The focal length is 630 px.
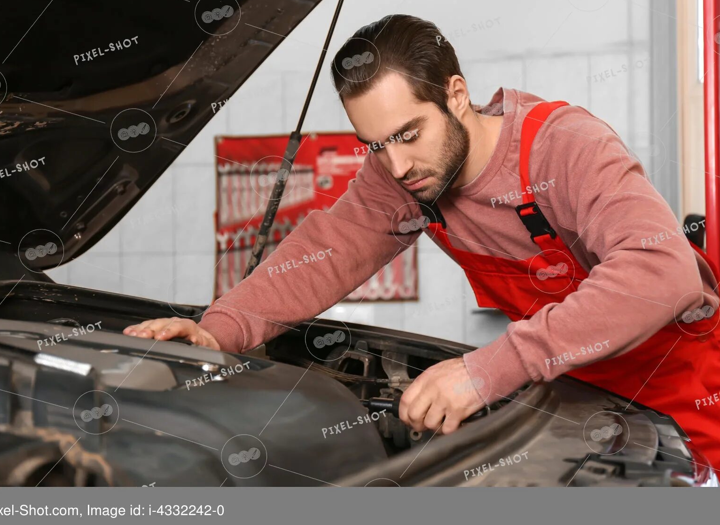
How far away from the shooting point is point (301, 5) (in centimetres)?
96

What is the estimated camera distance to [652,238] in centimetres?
74

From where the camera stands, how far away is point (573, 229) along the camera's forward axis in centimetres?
96

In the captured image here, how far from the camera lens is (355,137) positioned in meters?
3.00

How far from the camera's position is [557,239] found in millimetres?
1002

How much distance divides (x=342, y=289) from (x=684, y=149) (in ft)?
5.85

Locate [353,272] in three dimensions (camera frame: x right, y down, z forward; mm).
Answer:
(-12, 19, 1182)

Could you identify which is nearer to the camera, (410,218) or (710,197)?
(410,218)

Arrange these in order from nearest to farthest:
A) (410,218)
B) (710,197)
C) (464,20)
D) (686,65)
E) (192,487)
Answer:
(192,487), (410,218), (710,197), (686,65), (464,20)

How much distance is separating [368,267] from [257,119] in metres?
2.00

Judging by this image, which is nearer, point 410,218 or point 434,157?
point 434,157

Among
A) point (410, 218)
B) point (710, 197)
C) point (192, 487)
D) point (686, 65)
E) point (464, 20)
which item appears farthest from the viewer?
point (464, 20)

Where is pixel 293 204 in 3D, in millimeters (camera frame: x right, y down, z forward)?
(-321, -280, 3041)

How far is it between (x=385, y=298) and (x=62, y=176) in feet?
7.01

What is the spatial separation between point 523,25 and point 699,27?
1197 millimetres

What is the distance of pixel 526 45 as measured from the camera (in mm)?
2867

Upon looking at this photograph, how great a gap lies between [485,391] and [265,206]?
2462 millimetres

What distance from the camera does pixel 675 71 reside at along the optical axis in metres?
2.79

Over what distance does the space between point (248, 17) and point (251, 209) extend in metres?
2.10

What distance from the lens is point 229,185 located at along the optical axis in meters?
2.99

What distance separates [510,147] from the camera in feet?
3.34

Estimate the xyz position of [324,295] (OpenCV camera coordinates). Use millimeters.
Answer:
(-63, 60, 1137)

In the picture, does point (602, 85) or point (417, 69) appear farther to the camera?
point (602, 85)
